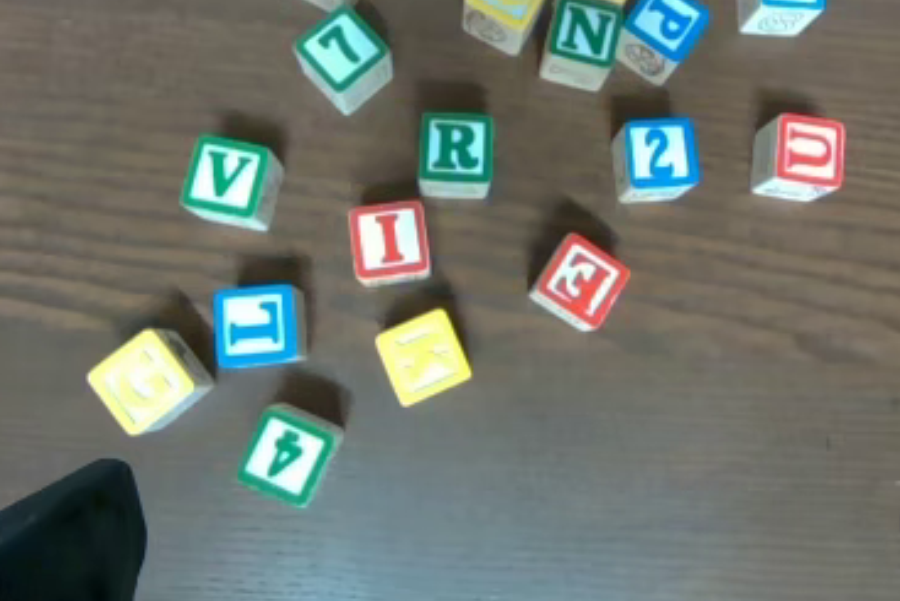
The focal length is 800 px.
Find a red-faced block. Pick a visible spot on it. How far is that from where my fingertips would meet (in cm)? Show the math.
Where the fingertips would meet: pixel (510, 508), depth ≈ 9.5 cm
Red-faced block: pixel (579, 283), depth ≈ 32.6 cm
Ahead = object depth - fingertip depth = 32.6 - 9.5 = 23.1 cm
Right of the fingertips ≈ 2.6 cm
Down from the fingertips ≈ -1.0 cm
Total distance = sqrt(ahead^2 + right^2 + down^2) = sqrt(23.1^2 + 2.6^2 + (-1.0)^2) = 23.3 cm
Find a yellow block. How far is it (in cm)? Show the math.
Position in the image: (423, 352)
Edges: (407, 321), (438, 393)
Span in pixels = sqrt((438 - 407)^2 + (393 - 321)^2) = 78 px
True span ≈ 3.1 cm
Distance = focal length * true span / span in pixels = 800 * 3.1 / 78 = 31.8 cm
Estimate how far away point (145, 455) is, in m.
0.327
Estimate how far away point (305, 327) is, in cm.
34.1
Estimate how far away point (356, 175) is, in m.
0.355
